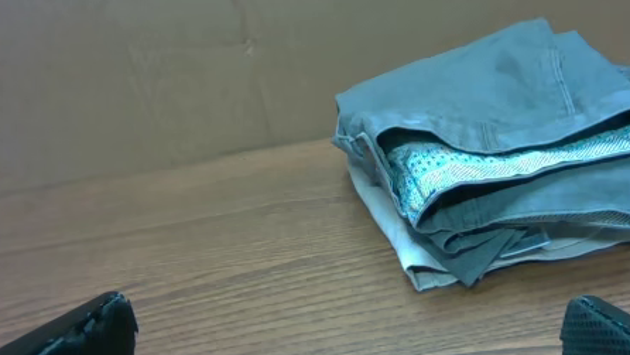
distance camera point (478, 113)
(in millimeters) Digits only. 366
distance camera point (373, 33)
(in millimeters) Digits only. 575
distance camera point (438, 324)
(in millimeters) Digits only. 319
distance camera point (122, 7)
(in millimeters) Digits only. 563
